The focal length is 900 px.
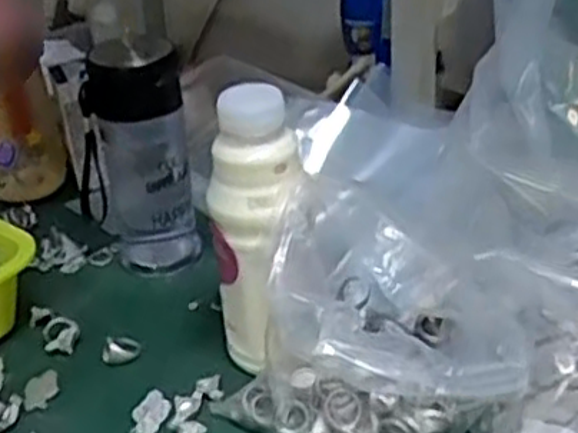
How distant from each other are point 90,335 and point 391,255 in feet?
0.792

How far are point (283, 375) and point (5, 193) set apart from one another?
15.06 inches

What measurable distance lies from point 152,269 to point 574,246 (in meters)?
0.330

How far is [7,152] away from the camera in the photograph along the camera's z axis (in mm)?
793

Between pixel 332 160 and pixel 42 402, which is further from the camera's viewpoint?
pixel 332 160

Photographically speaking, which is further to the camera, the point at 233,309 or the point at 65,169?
the point at 65,169

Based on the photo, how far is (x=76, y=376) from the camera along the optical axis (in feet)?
2.045

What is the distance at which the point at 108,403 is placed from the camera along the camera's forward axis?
1.966 feet

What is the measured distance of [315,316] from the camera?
0.509m

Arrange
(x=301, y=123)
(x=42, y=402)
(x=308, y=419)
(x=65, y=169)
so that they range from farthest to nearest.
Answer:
(x=65, y=169) → (x=301, y=123) → (x=42, y=402) → (x=308, y=419)

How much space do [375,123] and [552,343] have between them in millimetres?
281

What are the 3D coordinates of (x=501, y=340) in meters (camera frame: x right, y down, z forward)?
(0.112, 0.066, 0.481)

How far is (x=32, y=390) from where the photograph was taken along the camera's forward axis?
1.996 ft

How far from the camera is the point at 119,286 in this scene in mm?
717

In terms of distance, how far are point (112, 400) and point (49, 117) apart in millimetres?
336

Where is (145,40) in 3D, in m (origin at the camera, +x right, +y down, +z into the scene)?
(-0.160, -0.195, 0.999)

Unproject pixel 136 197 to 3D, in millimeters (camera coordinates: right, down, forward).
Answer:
(-120, -15, 707)

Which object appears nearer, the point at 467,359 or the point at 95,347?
the point at 467,359

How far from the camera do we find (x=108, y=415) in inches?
23.19

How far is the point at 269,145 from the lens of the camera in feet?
1.756

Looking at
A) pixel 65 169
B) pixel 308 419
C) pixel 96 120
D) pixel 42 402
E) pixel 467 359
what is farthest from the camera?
pixel 65 169

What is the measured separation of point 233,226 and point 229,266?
36 mm

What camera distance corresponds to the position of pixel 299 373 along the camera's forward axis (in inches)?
21.75
